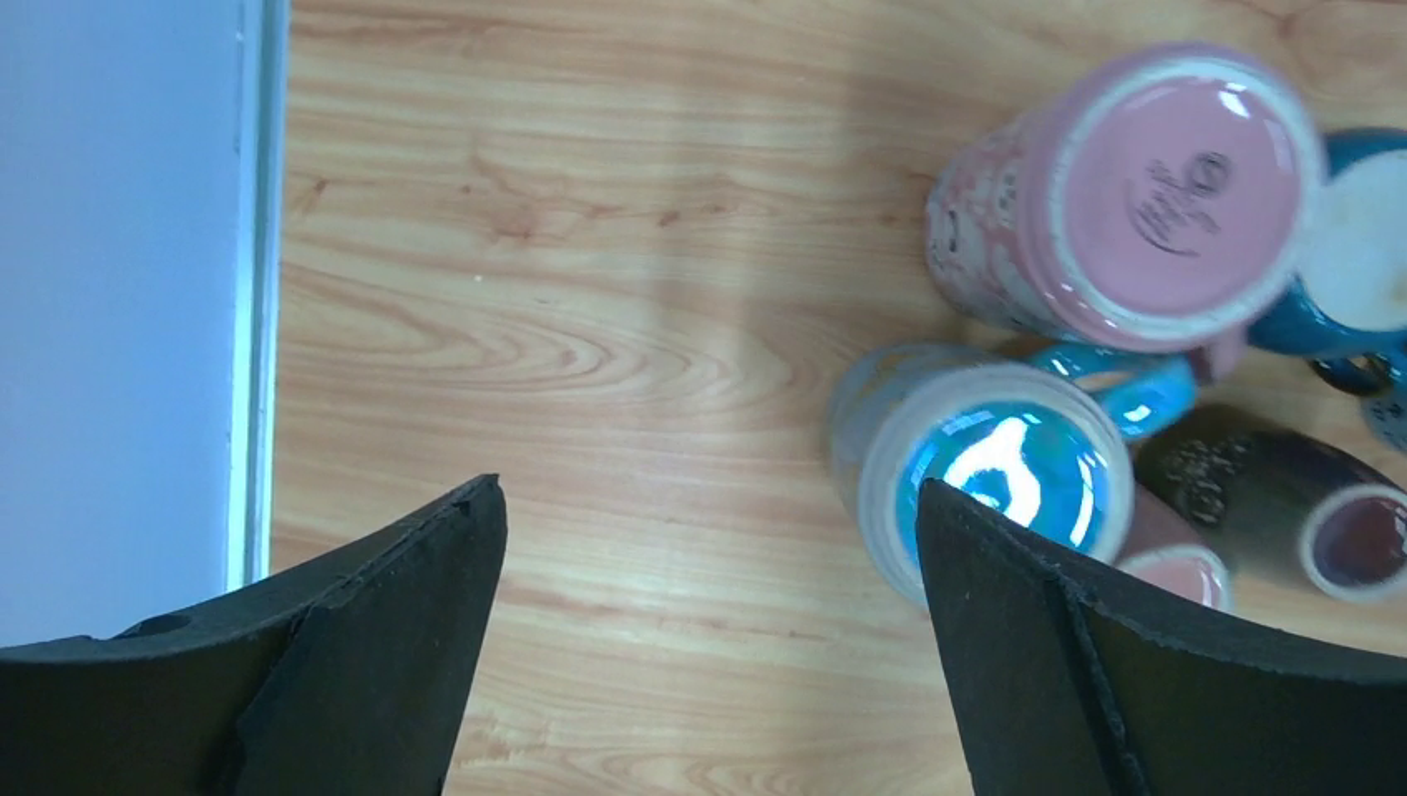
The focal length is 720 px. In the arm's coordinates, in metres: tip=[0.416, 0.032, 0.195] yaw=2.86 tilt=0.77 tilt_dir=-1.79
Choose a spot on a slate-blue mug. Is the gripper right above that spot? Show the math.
Slate-blue mug: pixel (1336, 322)
Where the gripper would land: (733, 396)
Offset right in the picture ≈ 0.216 m
Offset up in the picture ≈ 0.038 m
Picture right, in the arm's axes = (cos(yaw), sin(yaw)) = (cos(2.86), sin(2.86)) = (-0.961, 0.278)
Picture up, in the arm's axes = (-sin(yaw), cos(yaw)) = (-0.278, -0.961)
Move = offset right · picture right + offset up · picture up = 0.216 · (-0.961, 0.278) + 0.038 · (-0.278, -0.961) = (-0.218, 0.024) m
Target = tip + move = (0.416, 0.032) + (-0.218, 0.024) = (0.198, 0.056) m
Length of the move = √((-0.218)² + 0.024²) = 0.219 m
Lined up (within 0.02 m)? 0.219 ≥ 0.02, so no
